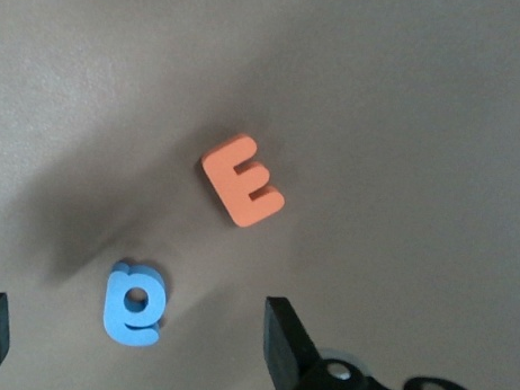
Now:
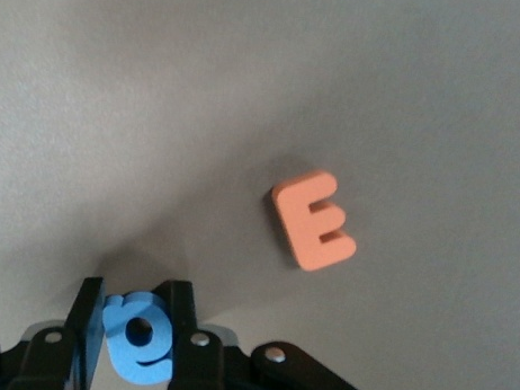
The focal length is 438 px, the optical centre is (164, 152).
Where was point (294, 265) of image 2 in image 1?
[231, 222]
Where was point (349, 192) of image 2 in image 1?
[272, 151]
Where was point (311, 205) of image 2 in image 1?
[236, 168]
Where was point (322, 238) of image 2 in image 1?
[251, 195]
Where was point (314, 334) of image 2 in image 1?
[264, 282]
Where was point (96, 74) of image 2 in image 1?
[22, 76]
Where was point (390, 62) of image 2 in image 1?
[291, 24]
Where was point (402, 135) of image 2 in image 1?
[314, 90]
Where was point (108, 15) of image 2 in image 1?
[23, 20]
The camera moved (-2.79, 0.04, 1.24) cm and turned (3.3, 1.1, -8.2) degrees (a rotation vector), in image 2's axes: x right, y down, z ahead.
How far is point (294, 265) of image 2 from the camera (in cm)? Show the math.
In image 1: (231, 222)
Lens distortion: small
Without the rotation = (231, 222) rotated by (-3.3, -1.1, 8.2) degrees = (211, 256)
Parallax in x = 211 − 294 = -83 px
Pixels from centre = 211 − 164 = 47 px
Depth = (focal length × move right − pixels from centre × move ahead) ÷ parallax = (438 × (-2.79) − 47 × 1.24) ÷ (-83) = (-1222.02 − 58.28) ÷ (-83) = -1280.3 ÷ (-83) = 15.4 cm
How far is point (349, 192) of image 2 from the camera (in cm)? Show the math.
In image 1: (272, 151)
Lens distortion: small
Without the rotation = (272, 151) rotated by (-3.3, -1.1, 8.2) degrees = (261, 191)
Parallax in x = 261 − 349 = -88 px
Pixels from centre = 261 − 164 = 97 px
Depth = (focal length × move right − pixels from centre × move ahead) ÷ parallax = (438 × (-2.79) − 97 × 1.24) ÷ (-88) = (-1222.02 − 120.28) ÷ (-88) = -1342.3 ÷ (-88) = 15.3 cm
